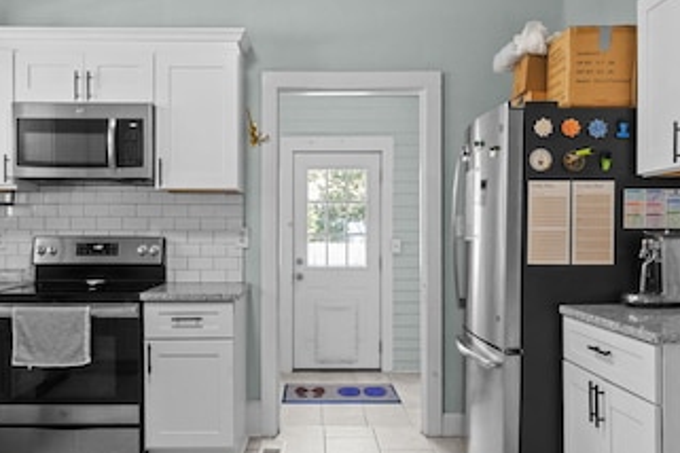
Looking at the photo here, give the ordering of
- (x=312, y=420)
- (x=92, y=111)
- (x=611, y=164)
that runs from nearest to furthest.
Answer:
(x=611, y=164)
(x=92, y=111)
(x=312, y=420)

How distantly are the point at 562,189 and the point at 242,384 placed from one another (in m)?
1.91

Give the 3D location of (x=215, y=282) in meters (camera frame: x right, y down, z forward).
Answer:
(-0.70, 0.32, 4.35)

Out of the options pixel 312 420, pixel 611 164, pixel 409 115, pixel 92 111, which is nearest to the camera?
pixel 611 164

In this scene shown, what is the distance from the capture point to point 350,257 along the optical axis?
22.1 feet

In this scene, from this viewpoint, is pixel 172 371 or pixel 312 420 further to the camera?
pixel 312 420

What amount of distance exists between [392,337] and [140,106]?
3396mm

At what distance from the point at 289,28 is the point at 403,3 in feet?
2.18

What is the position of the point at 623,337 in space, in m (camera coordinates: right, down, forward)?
(0.93, 0.37, 2.58)

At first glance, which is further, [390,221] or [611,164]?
[390,221]

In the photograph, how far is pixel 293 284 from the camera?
668cm

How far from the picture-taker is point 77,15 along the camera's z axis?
4435mm

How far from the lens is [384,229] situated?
667cm

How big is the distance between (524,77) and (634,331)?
1.50 m

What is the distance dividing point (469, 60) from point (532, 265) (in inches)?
65.3

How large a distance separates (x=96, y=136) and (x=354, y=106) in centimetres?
306

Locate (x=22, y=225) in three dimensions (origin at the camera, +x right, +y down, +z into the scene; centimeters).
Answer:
(-177, 0, 433)

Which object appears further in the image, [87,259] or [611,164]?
[87,259]

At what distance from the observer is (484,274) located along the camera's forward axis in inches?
139

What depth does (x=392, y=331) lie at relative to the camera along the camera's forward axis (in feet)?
21.7

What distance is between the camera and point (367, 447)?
4230 millimetres

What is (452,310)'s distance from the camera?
4459 mm

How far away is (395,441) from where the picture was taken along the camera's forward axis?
14.3 feet
